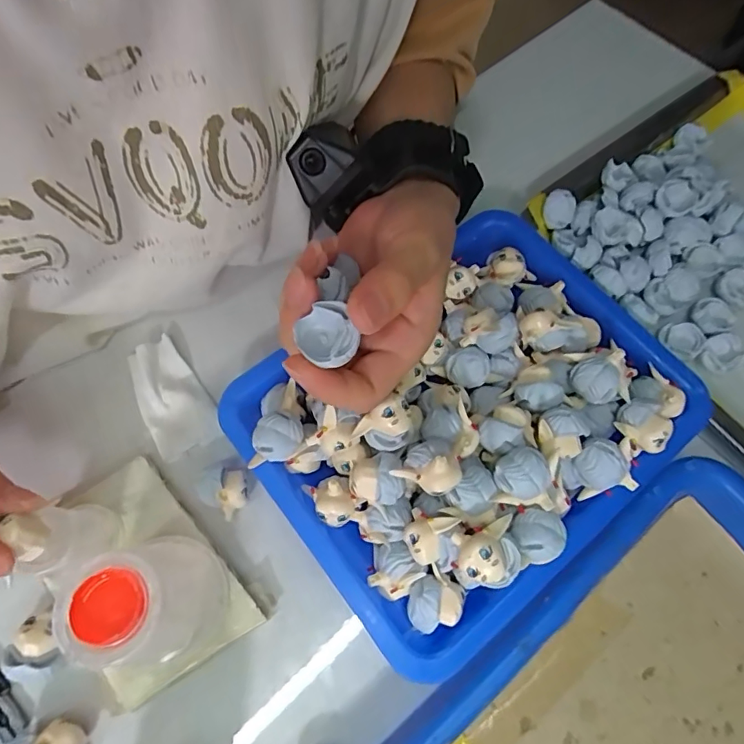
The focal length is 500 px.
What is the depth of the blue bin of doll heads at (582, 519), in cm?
26.4
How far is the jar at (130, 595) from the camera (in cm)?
21.5
